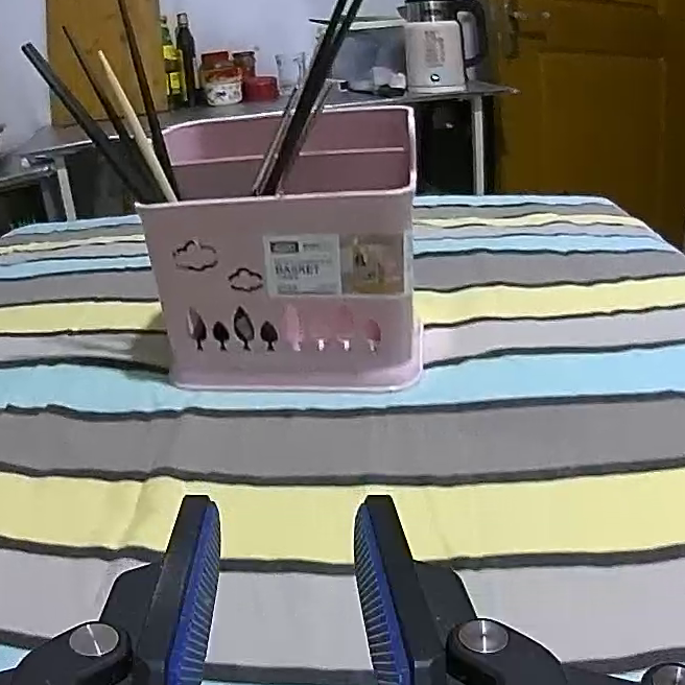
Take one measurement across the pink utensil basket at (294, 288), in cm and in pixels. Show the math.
Real size ≈ 13.8 cm
Opposite edges: (150, 255), (411, 246)
Size in the image = sqrt((411 - 150)^2 + (255 - 246)^2) = 261 px
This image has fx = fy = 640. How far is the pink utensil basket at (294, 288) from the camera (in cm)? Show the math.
Depth = focal length * real size / size in the image = 640 * 13.8 / 261 = 33.8 cm
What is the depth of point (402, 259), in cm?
31.5
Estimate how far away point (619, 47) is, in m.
1.564
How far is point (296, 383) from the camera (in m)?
0.356
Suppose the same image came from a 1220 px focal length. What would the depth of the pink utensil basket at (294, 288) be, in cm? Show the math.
Depth = focal length * real size / size in the image = 1220 * 13.8 / 261 = 64.5 cm
